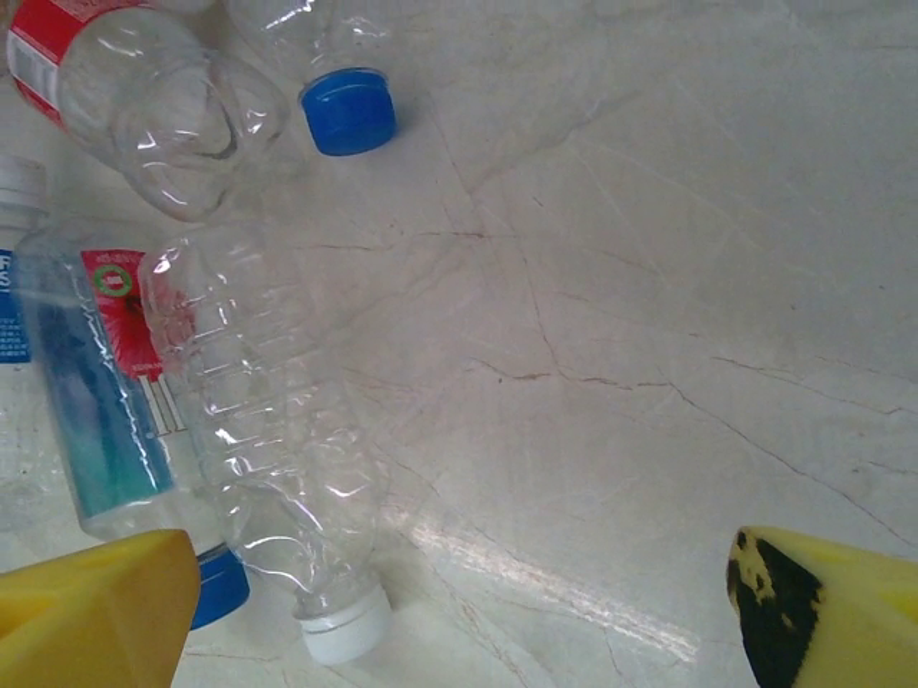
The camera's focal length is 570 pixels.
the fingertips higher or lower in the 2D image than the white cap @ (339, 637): higher
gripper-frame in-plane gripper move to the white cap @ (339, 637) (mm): 41 left, 102 down
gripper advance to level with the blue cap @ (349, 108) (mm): 134
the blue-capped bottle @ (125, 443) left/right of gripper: left
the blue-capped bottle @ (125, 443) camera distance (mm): 201
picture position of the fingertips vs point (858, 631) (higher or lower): higher
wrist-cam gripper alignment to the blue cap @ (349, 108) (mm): 36 left, 61 up
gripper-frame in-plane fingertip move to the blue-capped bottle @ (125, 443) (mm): 120 left, 48 down
